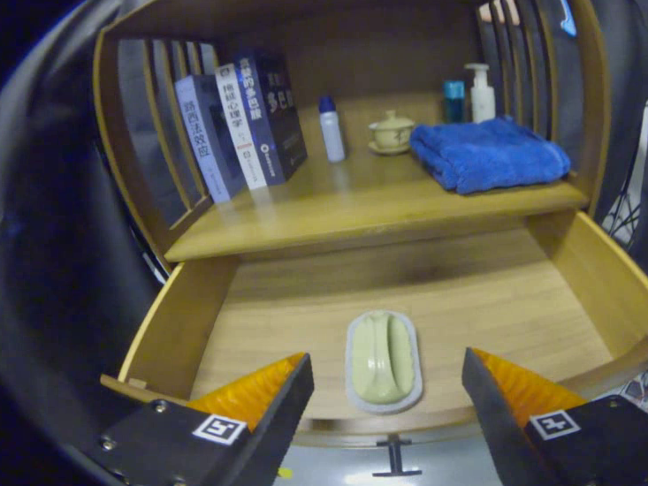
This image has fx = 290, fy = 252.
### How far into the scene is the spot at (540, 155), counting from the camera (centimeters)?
25.7 centimeters.

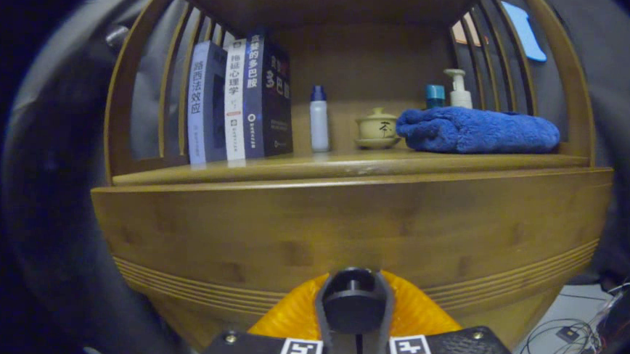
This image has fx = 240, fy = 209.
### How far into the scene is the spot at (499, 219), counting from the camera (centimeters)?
12.8 centimeters.

